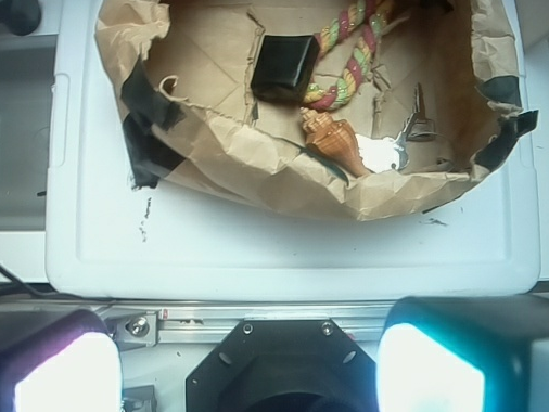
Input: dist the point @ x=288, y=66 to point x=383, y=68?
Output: 9.2 centimeters
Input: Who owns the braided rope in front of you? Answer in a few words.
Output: I can't tell from a photo.
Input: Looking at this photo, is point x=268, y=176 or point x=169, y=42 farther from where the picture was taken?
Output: point x=169, y=42
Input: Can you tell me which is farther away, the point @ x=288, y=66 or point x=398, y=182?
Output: the point @ x=288, y=66
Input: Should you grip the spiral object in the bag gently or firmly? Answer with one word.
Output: Gently
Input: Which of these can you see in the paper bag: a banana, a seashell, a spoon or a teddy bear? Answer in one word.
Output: Seashell
